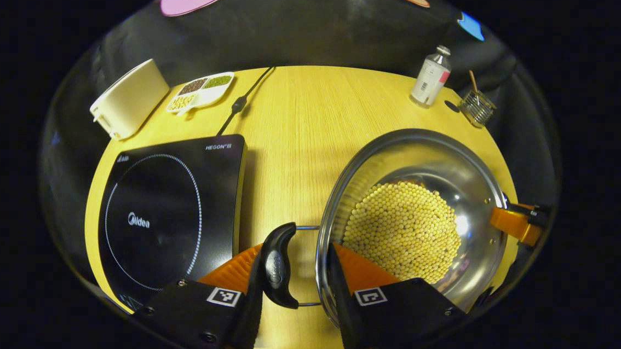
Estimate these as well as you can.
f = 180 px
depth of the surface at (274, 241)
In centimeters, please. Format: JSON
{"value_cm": 12}
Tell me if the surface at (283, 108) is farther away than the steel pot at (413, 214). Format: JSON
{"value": true}
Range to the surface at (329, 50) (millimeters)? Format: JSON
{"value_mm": 319}
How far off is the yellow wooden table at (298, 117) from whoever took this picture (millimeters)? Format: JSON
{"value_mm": 269}
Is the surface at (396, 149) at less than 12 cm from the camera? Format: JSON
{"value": false}
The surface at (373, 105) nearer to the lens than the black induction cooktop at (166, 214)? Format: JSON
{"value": false}
